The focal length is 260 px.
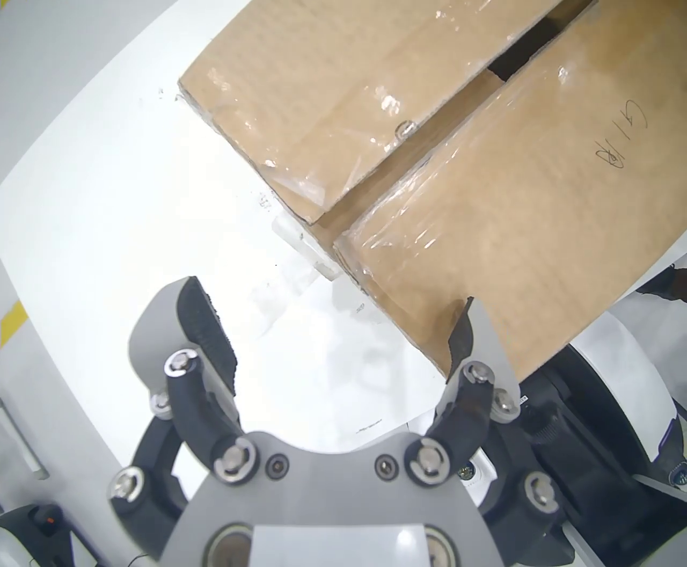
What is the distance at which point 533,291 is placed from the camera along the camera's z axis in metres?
0.120

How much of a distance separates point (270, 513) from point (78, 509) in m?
2.059

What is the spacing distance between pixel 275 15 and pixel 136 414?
0.464m

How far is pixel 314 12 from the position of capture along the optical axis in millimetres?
121

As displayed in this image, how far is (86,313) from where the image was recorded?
13.33 inches

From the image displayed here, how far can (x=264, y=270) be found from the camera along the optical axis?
307 millimetres

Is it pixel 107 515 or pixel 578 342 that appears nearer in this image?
pixel 578 342

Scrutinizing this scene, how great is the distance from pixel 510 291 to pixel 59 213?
52.3cm

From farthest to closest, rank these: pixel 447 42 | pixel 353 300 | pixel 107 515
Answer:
pixel 107 515, pixel 353 300, pixel 447 42

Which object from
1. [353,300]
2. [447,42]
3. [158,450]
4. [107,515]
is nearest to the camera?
[158,450]

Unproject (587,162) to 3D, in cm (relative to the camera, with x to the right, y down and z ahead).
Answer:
(11.7, -5.7, 10.9)

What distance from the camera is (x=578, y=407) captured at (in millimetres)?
600

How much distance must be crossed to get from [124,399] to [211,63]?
1.384 feet

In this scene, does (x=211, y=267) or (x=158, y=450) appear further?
(x=211, y=267)

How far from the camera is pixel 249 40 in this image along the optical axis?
126 millimetres

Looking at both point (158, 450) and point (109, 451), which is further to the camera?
point (109, 451)

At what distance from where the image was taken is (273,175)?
13.1cm

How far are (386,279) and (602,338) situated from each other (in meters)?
0.748

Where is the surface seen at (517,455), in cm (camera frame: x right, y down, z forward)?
(5.4, 5.0, 7.2)

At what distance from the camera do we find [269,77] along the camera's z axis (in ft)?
0.417

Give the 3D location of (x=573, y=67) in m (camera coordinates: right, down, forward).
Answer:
(0.111, -0.101, 0.104)

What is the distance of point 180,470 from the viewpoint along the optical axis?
34.5 centimetres

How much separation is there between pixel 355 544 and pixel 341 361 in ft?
0.873
